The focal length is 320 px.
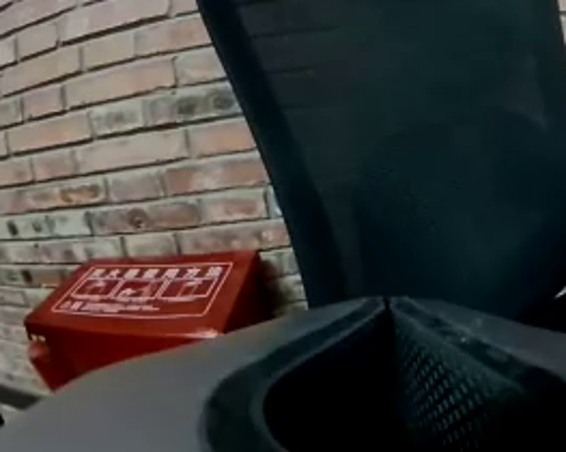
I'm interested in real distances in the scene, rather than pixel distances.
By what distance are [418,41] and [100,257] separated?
71.8 cm

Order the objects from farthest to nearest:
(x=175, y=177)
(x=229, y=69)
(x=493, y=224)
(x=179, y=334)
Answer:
(x=175, y=177), (x=179, y=334), (x=493, y=224), (x=229, y=69)

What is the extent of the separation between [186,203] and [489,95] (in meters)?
0.528

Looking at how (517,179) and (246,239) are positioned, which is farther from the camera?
(246,239)

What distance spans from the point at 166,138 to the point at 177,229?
16.5 cm

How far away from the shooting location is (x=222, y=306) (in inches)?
17.99

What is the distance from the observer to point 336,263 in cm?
31.5

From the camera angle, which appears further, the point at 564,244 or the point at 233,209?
the point at 233,209

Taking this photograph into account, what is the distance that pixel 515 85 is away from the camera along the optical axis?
325 millimetres

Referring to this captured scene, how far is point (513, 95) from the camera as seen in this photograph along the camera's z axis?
32.6cm

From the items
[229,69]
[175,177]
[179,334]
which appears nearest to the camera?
[229,69]

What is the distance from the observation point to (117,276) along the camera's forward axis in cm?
59.6

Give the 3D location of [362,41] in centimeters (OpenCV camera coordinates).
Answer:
(8.1, -20.4, 31.5)

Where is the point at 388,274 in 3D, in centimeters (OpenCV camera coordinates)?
(10.7, 5.4, 33.3)

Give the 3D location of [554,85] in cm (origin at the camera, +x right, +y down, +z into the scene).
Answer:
(38.3, -18.9, 32.4)

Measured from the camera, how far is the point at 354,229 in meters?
0.321

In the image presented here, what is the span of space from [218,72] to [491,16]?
1.452 ft

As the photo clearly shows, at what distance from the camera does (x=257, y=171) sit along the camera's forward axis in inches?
22.39

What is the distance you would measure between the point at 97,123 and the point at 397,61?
554 mm

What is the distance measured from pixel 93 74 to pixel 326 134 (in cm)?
50.4

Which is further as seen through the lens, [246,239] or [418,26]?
[246,239]

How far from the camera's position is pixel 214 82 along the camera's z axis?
523 mm

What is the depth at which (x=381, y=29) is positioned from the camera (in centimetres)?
31.4
